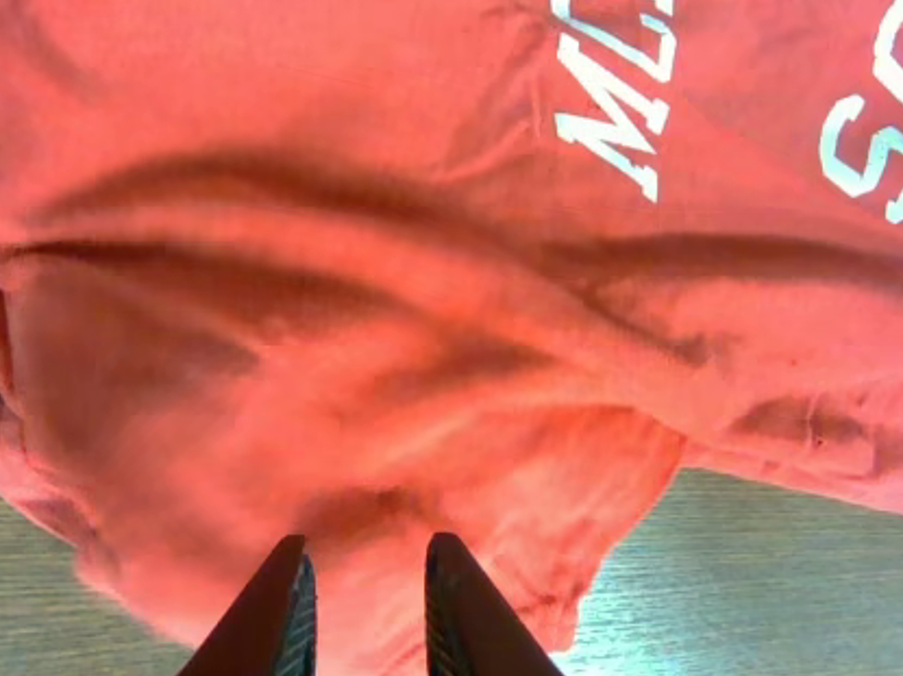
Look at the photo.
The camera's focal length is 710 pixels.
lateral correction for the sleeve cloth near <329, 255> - 1.0 centimetres to the left.
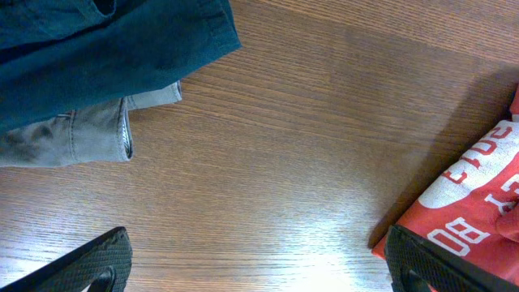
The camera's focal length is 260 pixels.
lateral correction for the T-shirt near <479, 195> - 22.9 centimetres to the right.
